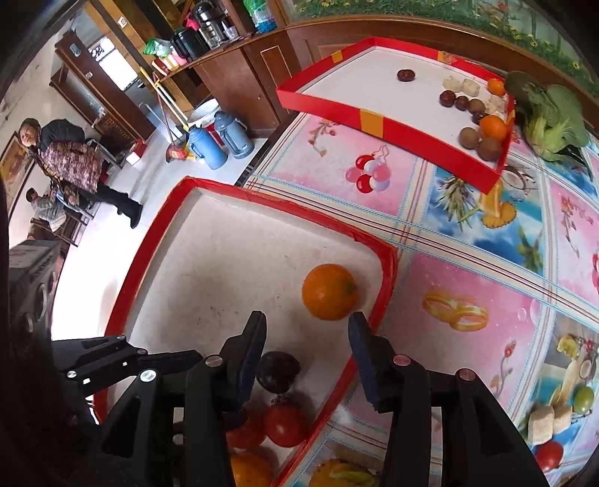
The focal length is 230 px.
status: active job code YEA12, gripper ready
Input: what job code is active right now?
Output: it's YEA12
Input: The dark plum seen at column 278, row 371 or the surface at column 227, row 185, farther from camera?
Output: Probably the surface at column 227, row 185.
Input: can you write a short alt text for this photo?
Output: a black gripper reaches over a red-edged white tray of produce on a colorful tablecloth.
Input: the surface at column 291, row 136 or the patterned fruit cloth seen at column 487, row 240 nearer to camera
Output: The patterned fruit cloth seen at column 487, row 240 is closer to the camera.
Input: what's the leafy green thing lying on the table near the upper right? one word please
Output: vegetable
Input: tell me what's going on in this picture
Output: a black two-fingered gripper hovers over a shallow box of round fruits and vegetables on a patterned table, with another box nearby and people in the background of the room.
